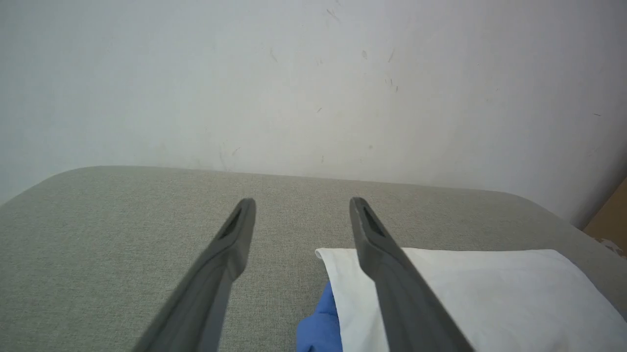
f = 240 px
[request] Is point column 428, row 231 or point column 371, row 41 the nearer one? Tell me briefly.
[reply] Point column 428, row 231, by the look of it.
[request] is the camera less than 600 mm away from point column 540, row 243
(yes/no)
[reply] yes
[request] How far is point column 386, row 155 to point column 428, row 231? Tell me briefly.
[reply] About 322 mm.
